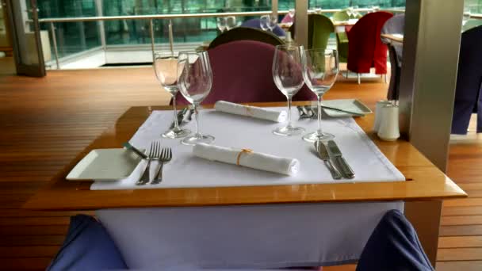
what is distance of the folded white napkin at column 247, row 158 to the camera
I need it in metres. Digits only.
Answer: 1.447
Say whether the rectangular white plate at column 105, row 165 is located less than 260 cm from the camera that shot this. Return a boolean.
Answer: True
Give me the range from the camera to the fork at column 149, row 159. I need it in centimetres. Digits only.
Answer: 152.1
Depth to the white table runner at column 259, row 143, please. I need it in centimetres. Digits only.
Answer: 159.5
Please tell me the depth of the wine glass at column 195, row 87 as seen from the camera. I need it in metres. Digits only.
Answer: 1.624
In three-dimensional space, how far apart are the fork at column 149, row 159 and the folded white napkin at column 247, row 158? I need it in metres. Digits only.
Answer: 0.230
